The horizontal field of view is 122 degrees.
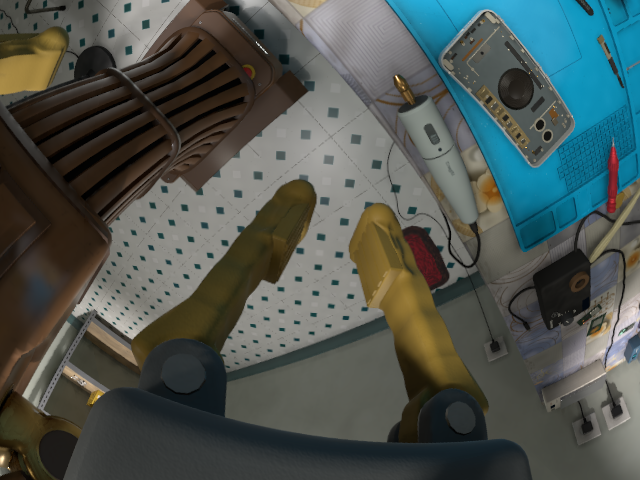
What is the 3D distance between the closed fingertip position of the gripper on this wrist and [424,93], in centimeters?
18.2

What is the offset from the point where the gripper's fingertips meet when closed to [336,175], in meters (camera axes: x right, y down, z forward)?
(0.053, -0.224, 0.933)

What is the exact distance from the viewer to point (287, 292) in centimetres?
146.3

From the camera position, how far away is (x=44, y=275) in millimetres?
207

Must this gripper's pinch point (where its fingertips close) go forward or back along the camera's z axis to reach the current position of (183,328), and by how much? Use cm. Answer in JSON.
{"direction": "back", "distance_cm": 7.3}

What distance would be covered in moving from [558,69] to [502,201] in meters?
0.161

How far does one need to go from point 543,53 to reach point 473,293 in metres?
1.225

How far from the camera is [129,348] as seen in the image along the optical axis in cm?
193.2

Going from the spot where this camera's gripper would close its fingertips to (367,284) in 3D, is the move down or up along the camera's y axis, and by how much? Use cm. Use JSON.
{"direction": "down", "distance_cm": 2.7}

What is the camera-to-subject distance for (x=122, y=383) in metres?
2.066

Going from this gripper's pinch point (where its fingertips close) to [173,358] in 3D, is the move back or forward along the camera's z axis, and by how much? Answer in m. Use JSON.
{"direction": "back", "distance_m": 0.083}

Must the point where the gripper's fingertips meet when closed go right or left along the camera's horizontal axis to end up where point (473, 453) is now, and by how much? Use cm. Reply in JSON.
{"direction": "right", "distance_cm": 2.2}

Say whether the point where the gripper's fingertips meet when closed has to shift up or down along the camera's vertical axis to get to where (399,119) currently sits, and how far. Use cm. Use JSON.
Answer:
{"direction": "up", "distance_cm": 10.2}

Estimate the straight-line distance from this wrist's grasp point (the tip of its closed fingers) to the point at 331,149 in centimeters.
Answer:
92.7

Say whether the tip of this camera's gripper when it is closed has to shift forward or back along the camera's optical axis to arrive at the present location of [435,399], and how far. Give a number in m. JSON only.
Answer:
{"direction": "back", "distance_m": 0.073}

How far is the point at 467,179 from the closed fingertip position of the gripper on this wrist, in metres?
0.185

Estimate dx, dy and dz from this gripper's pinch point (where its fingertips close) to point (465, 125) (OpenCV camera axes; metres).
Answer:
(0.133, -0.100, 0.114)

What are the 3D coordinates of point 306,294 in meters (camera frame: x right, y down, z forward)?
(-0.066, 0.268, 1.460)

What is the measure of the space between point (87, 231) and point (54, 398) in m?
2.539

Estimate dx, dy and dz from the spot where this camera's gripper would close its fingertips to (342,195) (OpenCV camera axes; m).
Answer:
(0.078, -0.158, 0.981)
